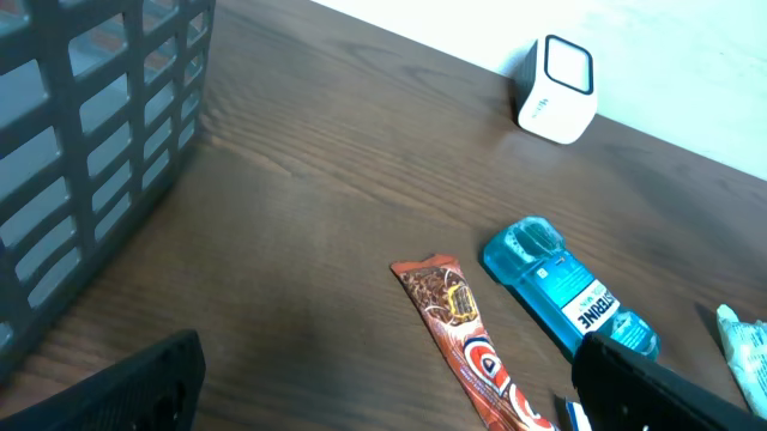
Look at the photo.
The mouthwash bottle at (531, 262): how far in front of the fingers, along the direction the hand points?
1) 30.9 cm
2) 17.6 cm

2

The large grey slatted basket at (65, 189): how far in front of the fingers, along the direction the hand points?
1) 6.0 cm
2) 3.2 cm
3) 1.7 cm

1

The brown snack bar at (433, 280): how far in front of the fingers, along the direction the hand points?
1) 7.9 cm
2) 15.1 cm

2

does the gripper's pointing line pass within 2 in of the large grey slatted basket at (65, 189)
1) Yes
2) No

2

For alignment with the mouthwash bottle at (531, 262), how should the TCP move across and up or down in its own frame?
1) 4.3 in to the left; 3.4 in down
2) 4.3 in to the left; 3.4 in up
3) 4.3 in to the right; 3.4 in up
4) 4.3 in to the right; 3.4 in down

4

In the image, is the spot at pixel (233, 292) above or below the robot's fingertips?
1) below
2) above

2

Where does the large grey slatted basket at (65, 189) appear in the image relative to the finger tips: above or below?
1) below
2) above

2

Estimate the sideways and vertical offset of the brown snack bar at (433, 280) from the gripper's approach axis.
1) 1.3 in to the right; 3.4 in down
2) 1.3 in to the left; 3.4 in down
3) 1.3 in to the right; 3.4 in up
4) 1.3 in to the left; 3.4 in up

1

